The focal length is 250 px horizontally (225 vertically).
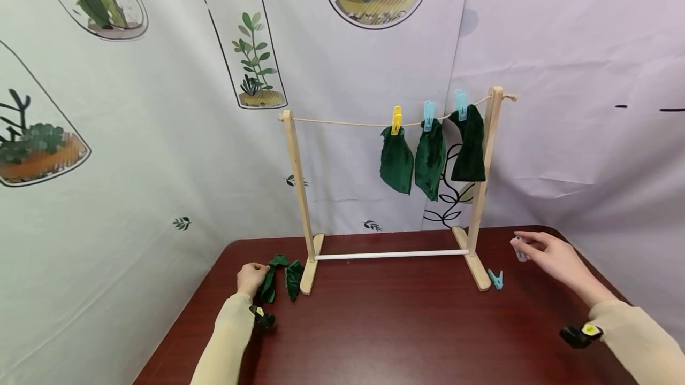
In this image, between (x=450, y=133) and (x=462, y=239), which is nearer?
(x=450, y=133)

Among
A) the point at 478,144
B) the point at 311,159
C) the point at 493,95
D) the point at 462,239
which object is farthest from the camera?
the point at 462,239

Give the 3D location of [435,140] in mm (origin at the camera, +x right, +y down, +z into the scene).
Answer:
(160, -107, 449)

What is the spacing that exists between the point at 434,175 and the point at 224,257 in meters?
0.670

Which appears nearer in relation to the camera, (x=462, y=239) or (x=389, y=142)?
(x=389, y=142)

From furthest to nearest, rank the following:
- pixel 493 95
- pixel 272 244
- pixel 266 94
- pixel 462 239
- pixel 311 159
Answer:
pixel 272 244 → pixel 462 239 → pixel 311 159 → pixel 266 94 → pixel 493 95

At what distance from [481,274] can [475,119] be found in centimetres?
39.8

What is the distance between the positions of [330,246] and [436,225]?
1.083ft

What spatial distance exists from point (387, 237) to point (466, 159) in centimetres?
38.6

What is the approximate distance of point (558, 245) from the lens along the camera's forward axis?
0.444m

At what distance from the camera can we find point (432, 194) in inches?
20.23

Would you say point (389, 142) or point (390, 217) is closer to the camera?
point (389, 142)

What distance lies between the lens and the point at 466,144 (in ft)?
1.462

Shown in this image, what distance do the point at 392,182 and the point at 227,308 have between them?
437 millimetres

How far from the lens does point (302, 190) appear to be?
53.9 cm

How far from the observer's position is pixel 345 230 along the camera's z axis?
779 millimetres

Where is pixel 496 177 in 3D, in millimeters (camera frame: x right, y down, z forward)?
(362, -41, 597)

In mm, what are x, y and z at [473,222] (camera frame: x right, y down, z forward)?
(291, 75, 567)

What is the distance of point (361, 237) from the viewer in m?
0.780

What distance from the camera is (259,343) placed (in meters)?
0.506

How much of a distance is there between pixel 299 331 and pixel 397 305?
0.225 metres

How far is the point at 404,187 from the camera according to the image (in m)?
0.523

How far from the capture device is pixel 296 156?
1.617 feet
